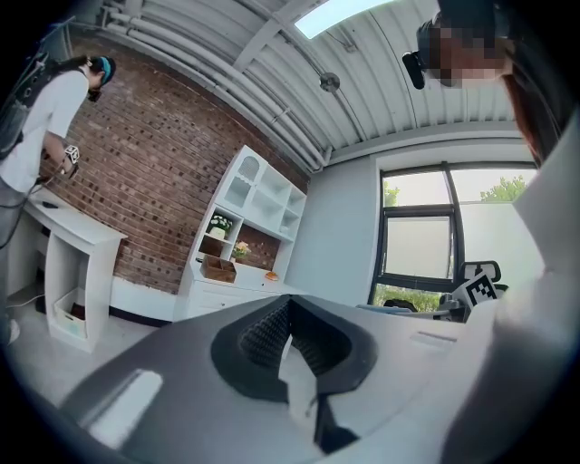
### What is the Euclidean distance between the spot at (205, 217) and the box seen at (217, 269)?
about 0.57 meters

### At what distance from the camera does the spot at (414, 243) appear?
about 1.30 meters

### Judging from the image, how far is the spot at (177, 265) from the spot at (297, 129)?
about 2.05 meters

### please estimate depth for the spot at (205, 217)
about 1.08 meters

